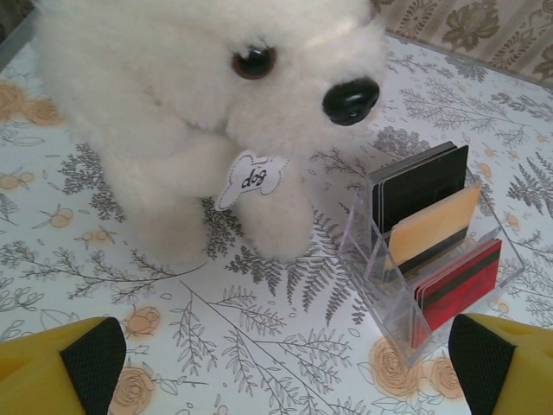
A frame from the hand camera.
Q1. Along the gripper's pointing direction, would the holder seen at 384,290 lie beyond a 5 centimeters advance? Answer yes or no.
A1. yes

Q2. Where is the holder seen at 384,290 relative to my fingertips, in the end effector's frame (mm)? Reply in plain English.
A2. Using the gripper's own axes, the move from the fingertips to the holder seen at 384,290 is 69 millimeters right, 76 millimeters down and 110 millimeters forward.

